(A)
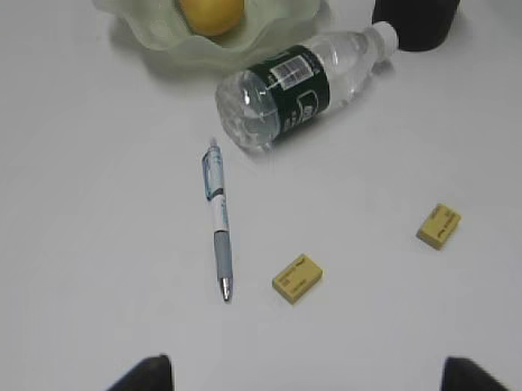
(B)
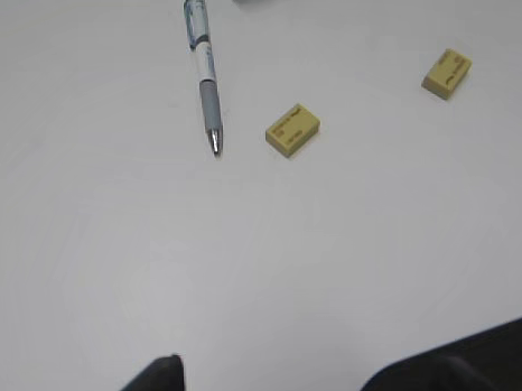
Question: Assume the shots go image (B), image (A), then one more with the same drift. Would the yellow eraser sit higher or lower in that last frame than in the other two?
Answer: lower

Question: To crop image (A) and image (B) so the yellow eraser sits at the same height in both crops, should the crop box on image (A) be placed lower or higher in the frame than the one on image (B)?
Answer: lower

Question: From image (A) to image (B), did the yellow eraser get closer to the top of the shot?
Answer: yes

